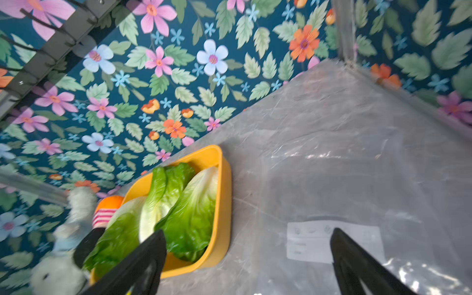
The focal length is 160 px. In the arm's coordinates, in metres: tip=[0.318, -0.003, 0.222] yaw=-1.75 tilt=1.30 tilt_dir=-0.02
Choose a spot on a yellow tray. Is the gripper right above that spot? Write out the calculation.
Yellow tray: at (207, 158)
Going straight down, the gripper lands at: (321, 288)
Gap right in the image ≈ -0.191 m
Gap up in the image ≈ 0.246 m
Image right, in the arm's axes = (cos(yaw), sin(yaw)) = (cos(-1.75), sin(-1.75)) = (-0.178, -0.984)
Image up, in the arm's axes = (-sin(yaw), cos(yaw)) = (0.984, -0.178)
Move = gap right × image right + gap up × image up = -0.191 × (-0.178, -0.984) + 0.246 × (0.984, -0.178) = (0.276, 0.144) m
Goal = tip + move = (0.318, -0.003) + (0.276, 0.144) = (0.594, 0.141) m
Length of the move = √(0.276² + 0.144²) = 0.311 m
Lined up (within 0.02 m)? 0.311 ≥ 0.02, so no
